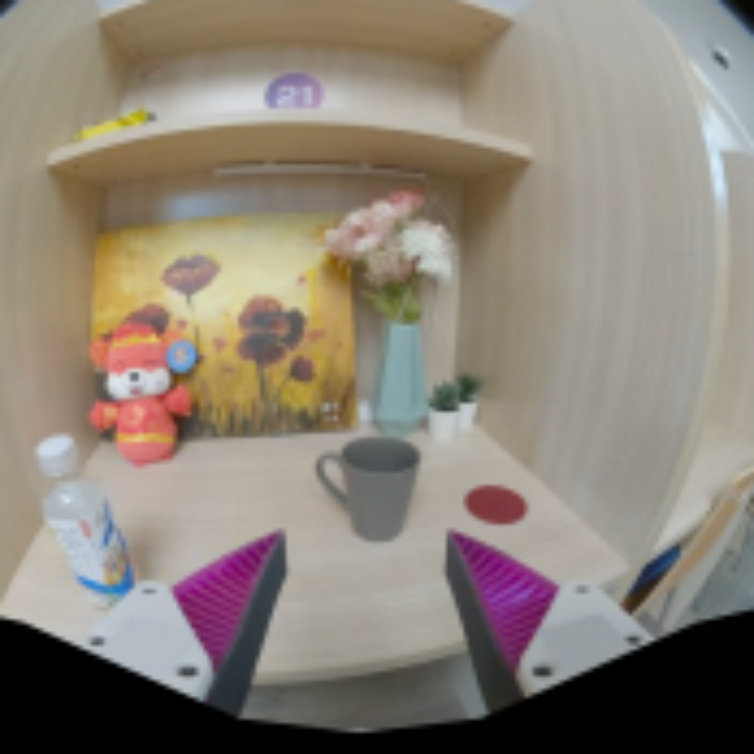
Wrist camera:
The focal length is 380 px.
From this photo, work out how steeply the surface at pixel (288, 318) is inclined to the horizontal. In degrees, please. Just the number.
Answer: 78
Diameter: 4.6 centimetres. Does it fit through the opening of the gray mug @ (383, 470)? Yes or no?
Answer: yes
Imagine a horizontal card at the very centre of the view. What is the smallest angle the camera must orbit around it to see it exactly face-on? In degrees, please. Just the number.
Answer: 73
